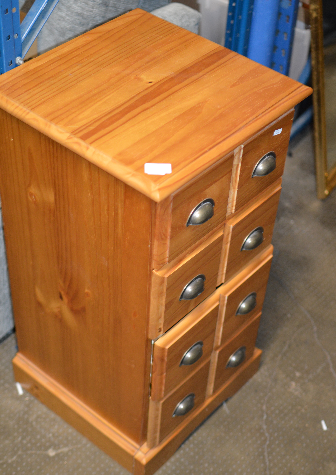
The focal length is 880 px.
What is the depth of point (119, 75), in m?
1.743
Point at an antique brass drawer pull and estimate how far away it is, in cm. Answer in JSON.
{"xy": [201, 213], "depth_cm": 168.0}
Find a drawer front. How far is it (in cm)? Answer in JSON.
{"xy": [192, 200], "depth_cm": 165.3}
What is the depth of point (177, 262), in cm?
172.4
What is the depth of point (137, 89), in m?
1.715
